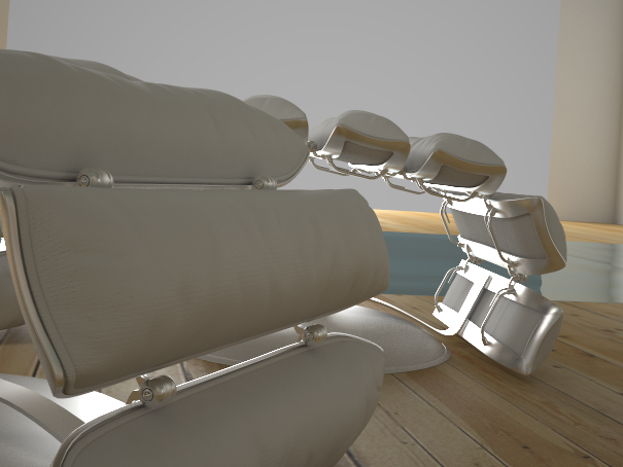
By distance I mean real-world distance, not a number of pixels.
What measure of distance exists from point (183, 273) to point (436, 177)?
0.97 metres

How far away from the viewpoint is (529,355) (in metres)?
1.47

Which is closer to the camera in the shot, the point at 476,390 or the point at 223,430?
the point at 223,430

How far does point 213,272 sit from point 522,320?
3.22 ft

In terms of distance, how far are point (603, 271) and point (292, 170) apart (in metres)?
2.73

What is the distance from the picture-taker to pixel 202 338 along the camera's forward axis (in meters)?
0.65

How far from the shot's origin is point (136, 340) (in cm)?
56

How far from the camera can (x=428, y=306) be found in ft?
7.42

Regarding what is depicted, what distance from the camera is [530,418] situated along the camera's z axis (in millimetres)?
1268

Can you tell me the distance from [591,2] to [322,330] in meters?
7.67

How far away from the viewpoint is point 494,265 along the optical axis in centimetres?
340

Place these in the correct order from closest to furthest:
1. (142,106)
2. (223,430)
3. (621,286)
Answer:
(223,430), (142,106), (621,286)

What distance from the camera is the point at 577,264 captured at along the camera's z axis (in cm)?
368

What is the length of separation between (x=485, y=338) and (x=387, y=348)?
17 cm

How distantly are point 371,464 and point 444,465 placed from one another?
0.08 meters

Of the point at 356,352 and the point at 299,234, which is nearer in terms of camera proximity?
the point at 299,234

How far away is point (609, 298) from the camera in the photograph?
2.65 m

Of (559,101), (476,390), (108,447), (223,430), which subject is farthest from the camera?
(559,101)

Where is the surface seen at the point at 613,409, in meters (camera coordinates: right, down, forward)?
(0.44, 0.26, 1.35)

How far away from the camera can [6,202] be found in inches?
20.8

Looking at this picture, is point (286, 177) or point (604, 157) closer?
point (286, 177)

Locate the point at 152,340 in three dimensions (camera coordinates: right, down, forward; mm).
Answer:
(-99, 67, 578)

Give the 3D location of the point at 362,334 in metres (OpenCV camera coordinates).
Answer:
(0.09, 0.17, 1.55)
